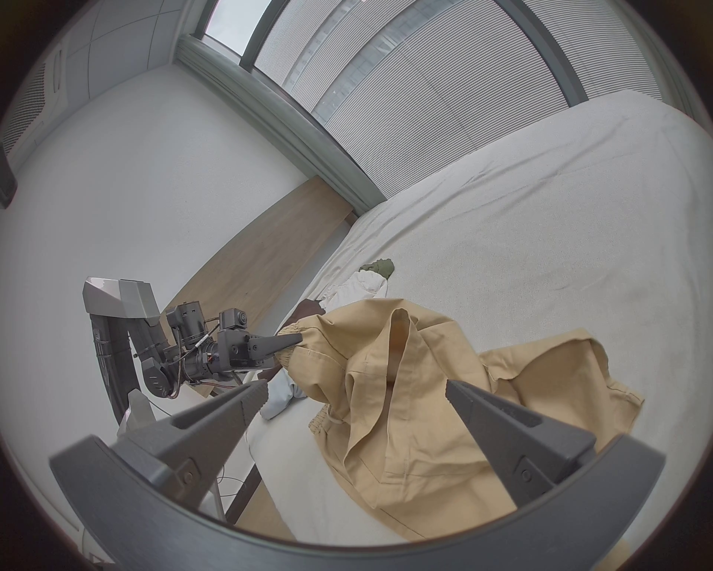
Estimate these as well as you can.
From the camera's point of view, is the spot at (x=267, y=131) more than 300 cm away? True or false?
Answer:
False
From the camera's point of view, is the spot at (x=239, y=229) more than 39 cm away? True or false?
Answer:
True
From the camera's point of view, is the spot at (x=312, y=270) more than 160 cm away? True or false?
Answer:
False
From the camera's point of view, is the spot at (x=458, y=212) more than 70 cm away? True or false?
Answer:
False
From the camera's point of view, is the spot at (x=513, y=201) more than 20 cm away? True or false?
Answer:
True
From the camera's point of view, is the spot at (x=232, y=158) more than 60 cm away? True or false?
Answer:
True
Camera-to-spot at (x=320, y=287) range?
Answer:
The spot at (x=320, y=287) has a depth from the camera of 86.4 cm.
